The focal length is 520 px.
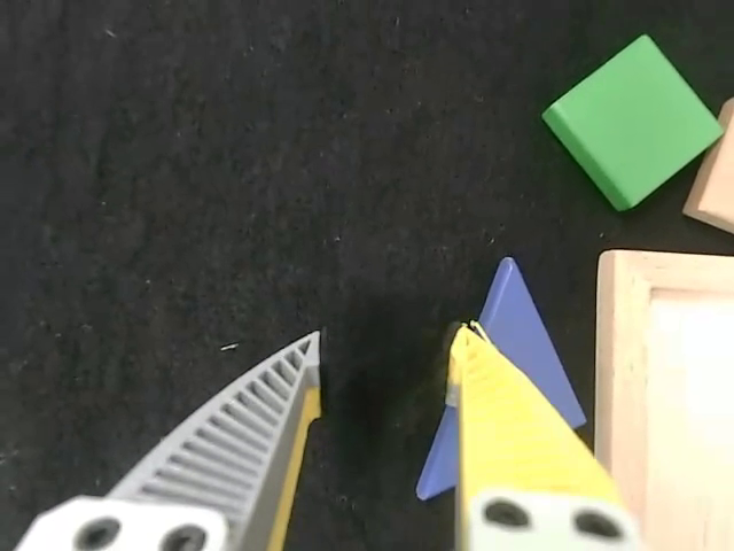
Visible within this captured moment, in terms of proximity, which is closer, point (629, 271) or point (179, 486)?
point (179, 486)

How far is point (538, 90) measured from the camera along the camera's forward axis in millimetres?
147

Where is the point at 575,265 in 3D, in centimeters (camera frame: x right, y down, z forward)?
(6.0, -0.1, 14.3)

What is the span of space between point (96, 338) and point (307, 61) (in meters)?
0.09

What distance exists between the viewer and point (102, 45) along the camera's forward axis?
0.14m

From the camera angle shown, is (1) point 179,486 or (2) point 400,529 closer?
(1) point 179,486

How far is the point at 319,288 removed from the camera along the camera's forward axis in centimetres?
14.1

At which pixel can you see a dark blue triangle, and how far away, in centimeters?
(523, 344), 13.3 centimeters

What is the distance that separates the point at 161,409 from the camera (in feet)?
0.45

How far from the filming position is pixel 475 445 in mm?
91

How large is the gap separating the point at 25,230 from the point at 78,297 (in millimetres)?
23

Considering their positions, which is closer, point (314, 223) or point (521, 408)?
point (521, 408)

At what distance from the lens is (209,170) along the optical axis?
14.2 cm

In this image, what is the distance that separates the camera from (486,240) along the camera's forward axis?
0.14 m

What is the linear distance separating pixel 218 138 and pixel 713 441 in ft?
0.51

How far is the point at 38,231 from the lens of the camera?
0.14 metres

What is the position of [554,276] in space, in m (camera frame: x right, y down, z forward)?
(0.054, 0.002, 0.143)

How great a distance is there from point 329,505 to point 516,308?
7.1 cm
